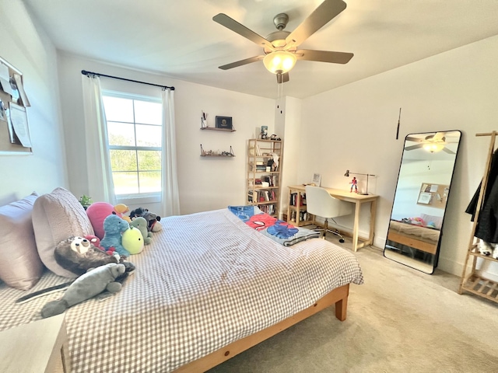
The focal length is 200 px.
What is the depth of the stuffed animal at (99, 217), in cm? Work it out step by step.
Edges: (111, 204), (94, 235)
Real size ≈ 24.7 cm
Size in pixels = √((111 - 94)² + (235 - 204)²) = 35 px
Distance from the camera = focal length · real size / size in pixels = 200 · 24.7 / 35 = 141.1 cm
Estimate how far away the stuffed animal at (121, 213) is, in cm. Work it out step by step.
Edges: (113, 208), (131, 220)
Real size ≈ 18.2 cm
Size in pixels = √((131 - 113)² + (220 - 208)²) = 22 px
Distance from the camera = focal length · real size / size in pixels = 200 · 18.2 / 22 = 165.5 cm
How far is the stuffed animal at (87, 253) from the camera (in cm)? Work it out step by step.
Edges: (67, 238), (118, 263)
Real size ≈ 29.1 cm
Size in pixels = √((118 - 67)² + (263 - 238)²) = 57 px
Distance from the camera = focal length · real size / size in pixels = 200 · 29.1 / 57 = 102.1 cm
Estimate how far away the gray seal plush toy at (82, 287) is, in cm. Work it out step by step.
Edges: (45, 304), (124, 274)
Real size ≈ 38.0 cm
Size in pixels = √((124 - 45)² + (304 - 274)²) = 85 px
Distance from the camera = focal length · real size / size in pixels = 200 · 38.0 / 85 = 89.4 cm
